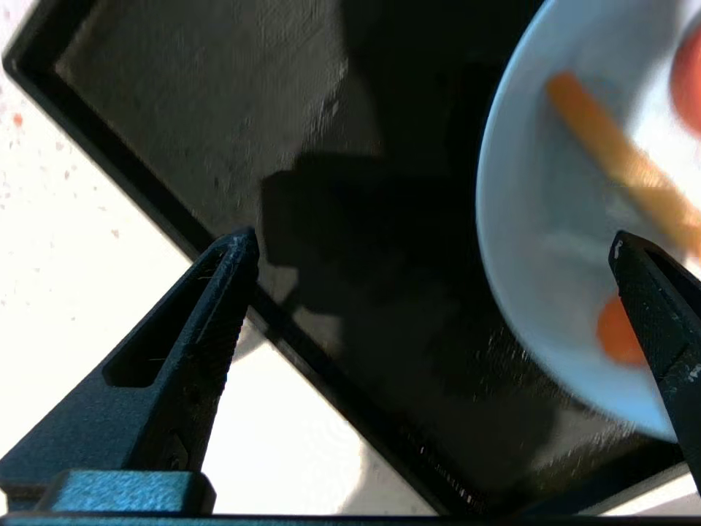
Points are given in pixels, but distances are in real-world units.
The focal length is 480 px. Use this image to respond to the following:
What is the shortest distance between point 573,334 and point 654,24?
86 millimetres

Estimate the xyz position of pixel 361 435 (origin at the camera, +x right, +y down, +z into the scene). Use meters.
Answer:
(0.004, 0.066, 0.180)

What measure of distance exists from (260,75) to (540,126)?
0.09 meters

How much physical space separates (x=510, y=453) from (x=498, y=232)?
0.338ft

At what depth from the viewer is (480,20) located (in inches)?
5.27

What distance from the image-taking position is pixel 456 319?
0.17 metres

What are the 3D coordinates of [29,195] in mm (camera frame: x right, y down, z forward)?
(-121, -25, 188)

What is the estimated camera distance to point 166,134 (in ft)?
0.55

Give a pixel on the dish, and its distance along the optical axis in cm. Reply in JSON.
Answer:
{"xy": [548, 220], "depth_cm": 14.0}

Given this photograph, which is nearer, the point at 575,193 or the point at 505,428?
the point at 575,193

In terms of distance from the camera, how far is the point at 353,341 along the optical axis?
0.585 ft

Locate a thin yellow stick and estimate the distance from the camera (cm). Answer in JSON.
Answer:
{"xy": [658, 198], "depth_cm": 12.9}

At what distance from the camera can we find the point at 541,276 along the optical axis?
13.3 cm

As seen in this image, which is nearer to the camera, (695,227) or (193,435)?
(193,435)

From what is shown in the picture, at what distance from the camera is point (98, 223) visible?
7.29 inches

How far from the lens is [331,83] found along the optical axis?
0.15 meters

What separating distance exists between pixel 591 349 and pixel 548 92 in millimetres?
72

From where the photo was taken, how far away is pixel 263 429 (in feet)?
0.66

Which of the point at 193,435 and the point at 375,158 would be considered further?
the point at 375,158
